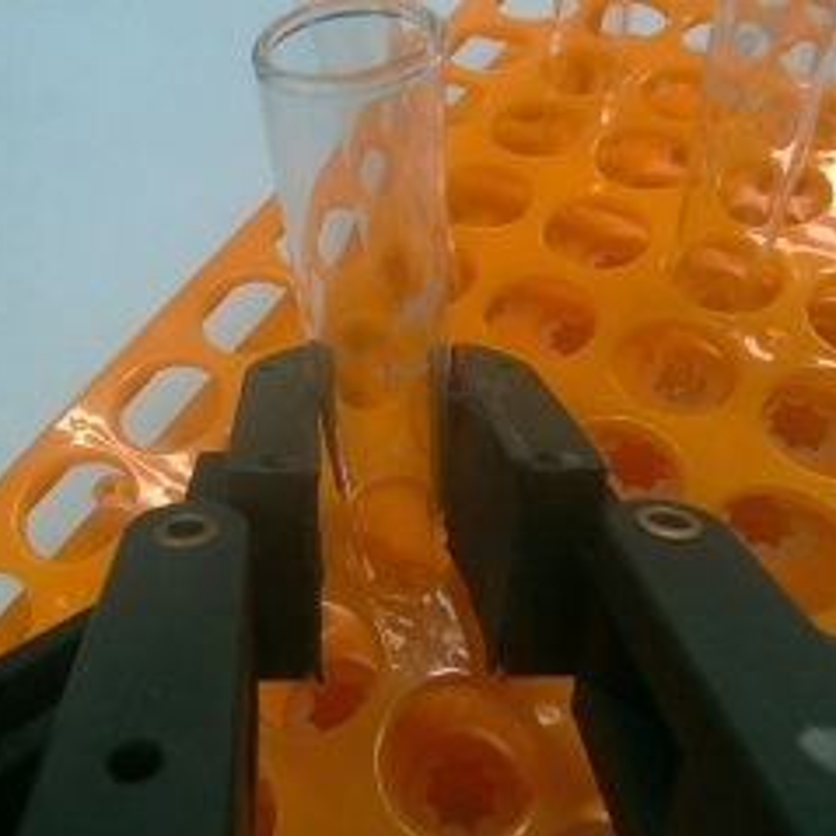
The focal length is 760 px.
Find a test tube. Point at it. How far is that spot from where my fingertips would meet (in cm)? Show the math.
Where the fingertips would meet: pixel (387, 478), depth ≈ 11.2 cm
Test tube: pixel (774, 36), depth ≈ 9.2 cm
Ahead = object depth - fingertip depth = 9.2 - 11.2 = -2.0 cm
Right of the fingertips ≈ 4.6 cm
Down from the fingertips ≈ -5.5 cm
Straight-line distance = √(ahead² + right² + down²) = √((-2.0)² + 4.6² + (-5.5)²) = 7.4 cm
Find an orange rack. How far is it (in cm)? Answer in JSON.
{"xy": [785, 407], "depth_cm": 11.3}
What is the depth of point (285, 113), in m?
0.071
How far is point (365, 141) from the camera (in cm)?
7.0
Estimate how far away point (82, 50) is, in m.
0.291
